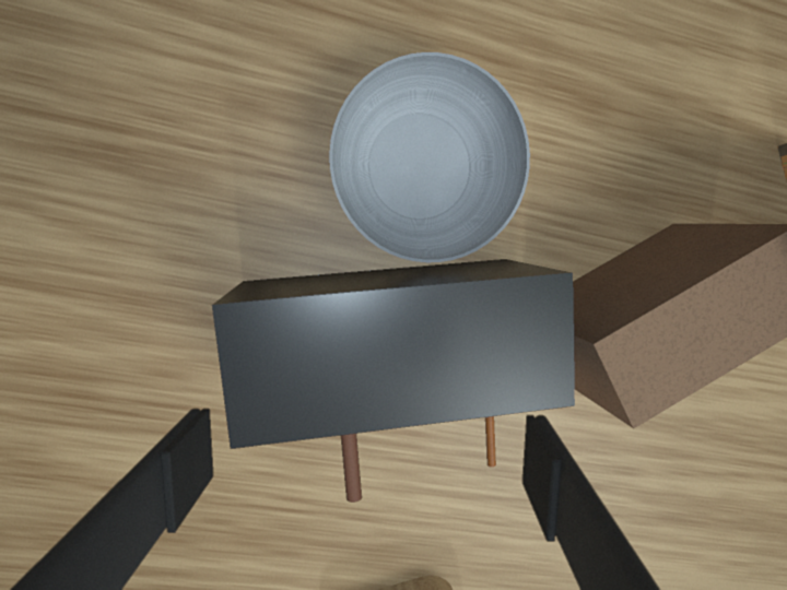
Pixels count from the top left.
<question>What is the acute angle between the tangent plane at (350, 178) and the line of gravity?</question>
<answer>approx. 42 deg</answer>
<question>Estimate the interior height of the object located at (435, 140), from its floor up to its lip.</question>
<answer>approx. 0.032 m</answer>
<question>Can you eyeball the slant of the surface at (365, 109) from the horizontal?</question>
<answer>approx. 51 deg</answer>
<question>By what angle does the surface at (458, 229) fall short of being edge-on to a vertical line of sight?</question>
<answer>approx. 43 deg</answer>
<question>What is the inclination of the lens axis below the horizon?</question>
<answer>approx. 78 deg</answer>
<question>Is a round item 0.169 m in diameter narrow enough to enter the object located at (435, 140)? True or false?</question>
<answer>false</answer>
